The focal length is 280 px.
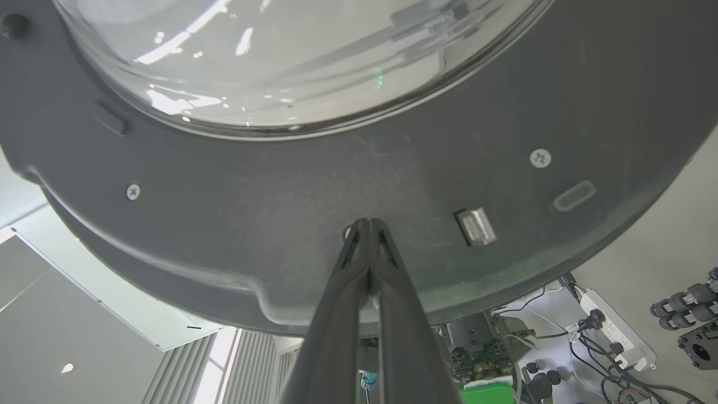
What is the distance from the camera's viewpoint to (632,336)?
0.68m

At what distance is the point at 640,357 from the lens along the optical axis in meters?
0.66

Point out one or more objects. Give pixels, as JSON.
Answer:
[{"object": "metal latch", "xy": [476, 226]}]
